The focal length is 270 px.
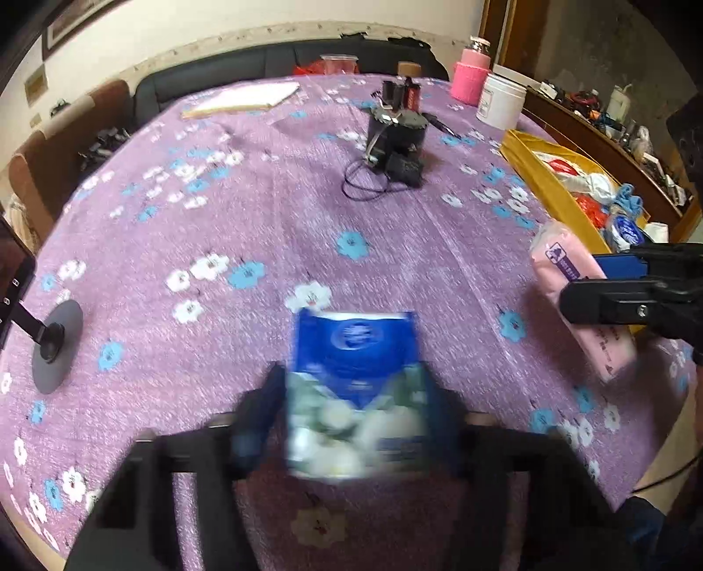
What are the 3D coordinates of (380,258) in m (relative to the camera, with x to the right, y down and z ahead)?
(0.019, -0.024, 0.170)

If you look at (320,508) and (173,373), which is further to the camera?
(173,373)

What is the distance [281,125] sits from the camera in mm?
285

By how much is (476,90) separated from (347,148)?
0.460m

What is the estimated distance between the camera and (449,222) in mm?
198

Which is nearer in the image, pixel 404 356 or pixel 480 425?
pixel 480 425

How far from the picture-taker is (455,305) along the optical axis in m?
0.153

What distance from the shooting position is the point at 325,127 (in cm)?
28.7

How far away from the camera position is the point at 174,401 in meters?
0.107

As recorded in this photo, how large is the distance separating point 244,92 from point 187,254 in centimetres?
49.8

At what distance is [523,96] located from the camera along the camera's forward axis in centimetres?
32.1

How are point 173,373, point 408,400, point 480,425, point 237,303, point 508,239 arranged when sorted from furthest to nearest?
point 508,239, point 237,303, point 173,373, point 408,400, point 480,425

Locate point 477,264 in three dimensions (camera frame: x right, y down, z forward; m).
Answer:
(0.089, -0.022, 0.174)

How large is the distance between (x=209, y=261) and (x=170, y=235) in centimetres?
5.6

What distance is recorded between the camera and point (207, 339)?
130 millimetres

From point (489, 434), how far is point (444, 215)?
177 mm

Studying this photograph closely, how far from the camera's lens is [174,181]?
219mm

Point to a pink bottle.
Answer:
[472,75]
